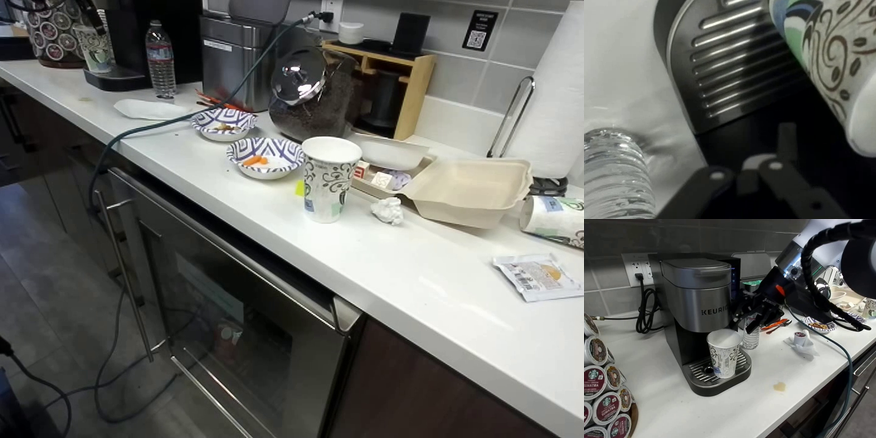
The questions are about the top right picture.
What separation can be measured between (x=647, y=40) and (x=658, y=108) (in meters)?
0.07

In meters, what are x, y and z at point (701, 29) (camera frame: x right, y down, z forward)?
(-0.018, -0.051, 0.242)

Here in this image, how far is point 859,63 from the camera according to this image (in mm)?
158

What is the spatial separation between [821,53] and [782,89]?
11.8cm

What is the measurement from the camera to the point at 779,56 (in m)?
0.28

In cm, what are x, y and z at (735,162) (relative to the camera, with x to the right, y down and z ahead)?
(0.4, 3.9, 27.7)

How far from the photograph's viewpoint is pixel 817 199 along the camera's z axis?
0.10m

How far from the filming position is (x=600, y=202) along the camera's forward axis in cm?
25.3

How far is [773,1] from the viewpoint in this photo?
0.24 m

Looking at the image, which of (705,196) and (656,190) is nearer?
(705,196)

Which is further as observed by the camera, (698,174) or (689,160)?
(689,160)

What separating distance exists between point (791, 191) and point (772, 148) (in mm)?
180

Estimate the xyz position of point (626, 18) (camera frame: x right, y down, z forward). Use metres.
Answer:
(-0.068, -0.061, 0.262)

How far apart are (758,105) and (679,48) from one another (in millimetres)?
88

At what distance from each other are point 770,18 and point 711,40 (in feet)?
0.14

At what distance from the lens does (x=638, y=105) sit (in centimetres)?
31.0

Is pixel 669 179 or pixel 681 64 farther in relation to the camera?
pixel 669 179

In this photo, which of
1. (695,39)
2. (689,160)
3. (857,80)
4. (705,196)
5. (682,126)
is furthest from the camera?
(689,160)

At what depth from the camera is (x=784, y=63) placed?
28.4 cm

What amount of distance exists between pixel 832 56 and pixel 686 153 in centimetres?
22.0

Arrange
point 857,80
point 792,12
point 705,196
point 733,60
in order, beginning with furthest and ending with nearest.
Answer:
point 733,60 > point 792,12 > point 857,80 > point 705,196

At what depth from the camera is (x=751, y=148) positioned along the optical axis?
0.28m

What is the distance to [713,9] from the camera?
0.24 m
